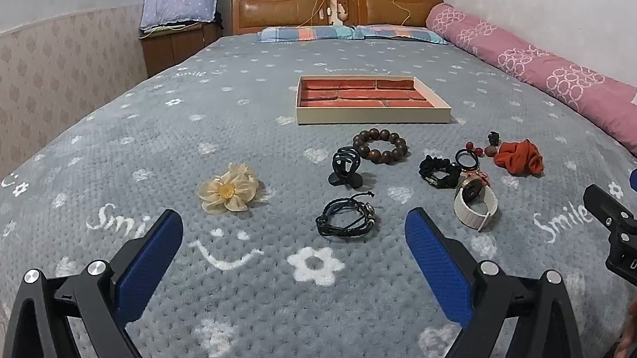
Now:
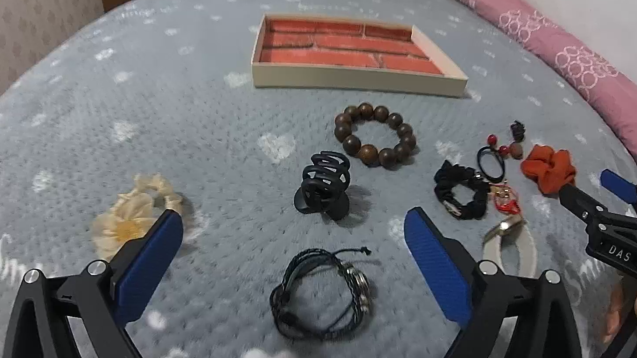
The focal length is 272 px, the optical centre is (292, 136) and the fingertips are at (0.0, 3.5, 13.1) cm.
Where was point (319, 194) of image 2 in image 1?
[342, 174]
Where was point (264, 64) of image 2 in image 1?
[304, 108]
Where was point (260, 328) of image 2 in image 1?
[310, 236]
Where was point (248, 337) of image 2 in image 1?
[303, 241]
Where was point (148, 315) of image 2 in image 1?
[238, 234]
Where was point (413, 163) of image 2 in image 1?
[406, 161]
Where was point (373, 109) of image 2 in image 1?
[379, 132]
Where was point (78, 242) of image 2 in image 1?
[182, 204]
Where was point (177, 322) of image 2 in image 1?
[257, 236]
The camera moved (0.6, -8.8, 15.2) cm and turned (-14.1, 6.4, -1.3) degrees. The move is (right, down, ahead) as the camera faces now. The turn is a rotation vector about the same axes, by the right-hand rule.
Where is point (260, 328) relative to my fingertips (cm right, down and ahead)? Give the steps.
Match in image 1: (310, 236)
Lens distortion: too large to triangulate
Depth ≈ 14.2 cm
Right of the camera ≈ -2.1 cm
Down from the camera ≈ 12.5 cm
Offset = (right, down, depth) - fingertips = (-2.1, 12.5, 14.2) - (0.0, 3.5, 13.1) = (-2.1, 9.0, 1.1) cm
Between the fingers? no
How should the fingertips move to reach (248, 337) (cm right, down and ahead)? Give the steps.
Match in image 1: (303, 241)
Lens distortion: too large to triangulate
Depth ≈ 13.7 cm
Right of the camera ≈ -2.8 cm
Down from the camera ≈ 12.9 cm
Offset = (right, down, depth) - fingertips = (-2.8, 12.9, 13.7) - (0.0, 3.5, 13.1) = (-2.8, 9.4, 0.6) cm
Between the fingers? no
